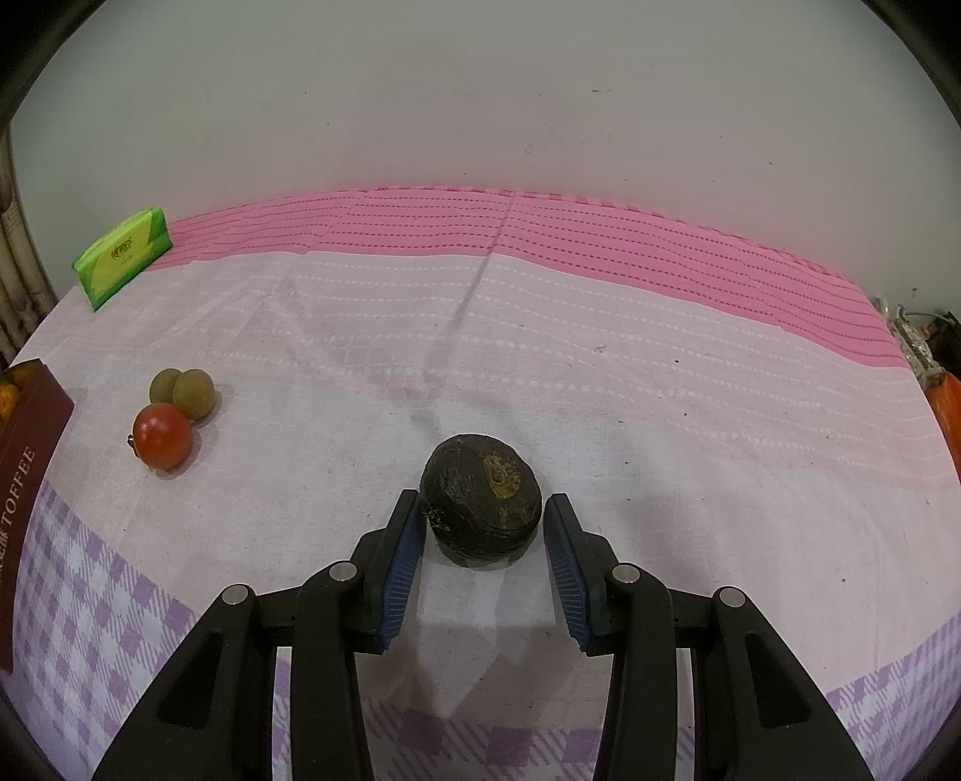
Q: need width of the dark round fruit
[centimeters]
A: Roughly 3.6 cm.
